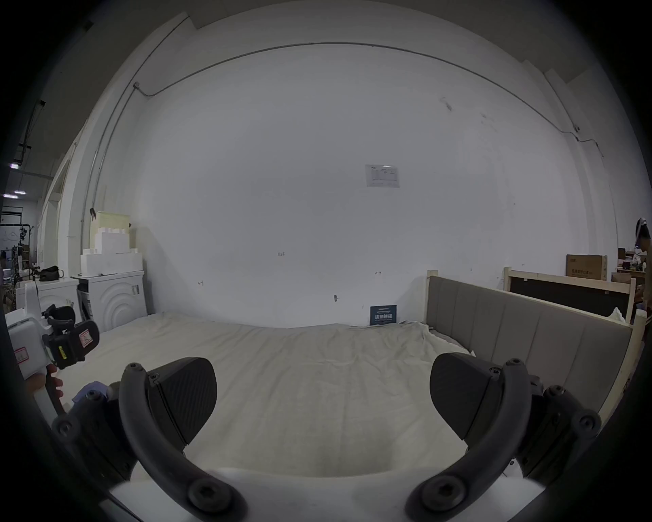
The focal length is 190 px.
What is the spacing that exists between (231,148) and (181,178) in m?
0.506

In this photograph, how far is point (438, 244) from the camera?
117.2cm

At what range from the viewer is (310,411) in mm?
449

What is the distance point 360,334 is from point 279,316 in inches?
21.41

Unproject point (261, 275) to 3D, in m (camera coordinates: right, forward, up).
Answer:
(-0.425, 1.212, -0.093)

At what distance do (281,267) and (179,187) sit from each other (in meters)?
1.122

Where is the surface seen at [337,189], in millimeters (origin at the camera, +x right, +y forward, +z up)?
(68, 1181, 465)

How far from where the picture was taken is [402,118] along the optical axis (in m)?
1.143

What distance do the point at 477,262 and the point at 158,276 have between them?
8.494 feet

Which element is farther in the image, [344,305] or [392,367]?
[344,305]

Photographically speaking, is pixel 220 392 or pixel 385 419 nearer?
pixel 385 419

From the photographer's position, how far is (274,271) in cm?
120.8

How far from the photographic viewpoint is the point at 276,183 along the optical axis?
118.9cm

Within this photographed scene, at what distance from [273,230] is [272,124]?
82.7 centimetres

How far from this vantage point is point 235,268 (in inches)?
47.90

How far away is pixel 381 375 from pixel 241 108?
6.532ft

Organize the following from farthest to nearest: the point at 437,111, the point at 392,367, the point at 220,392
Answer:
1. the point at 437,111
2. the point at 392,367
3. the point at 220,392

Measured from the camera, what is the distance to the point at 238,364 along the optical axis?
0.674m

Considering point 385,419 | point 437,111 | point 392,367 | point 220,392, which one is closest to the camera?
point 385,419

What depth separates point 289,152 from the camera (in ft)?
3.865

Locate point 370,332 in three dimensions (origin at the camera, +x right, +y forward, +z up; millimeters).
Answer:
(253, 1030, -401)

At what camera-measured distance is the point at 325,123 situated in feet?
3.815
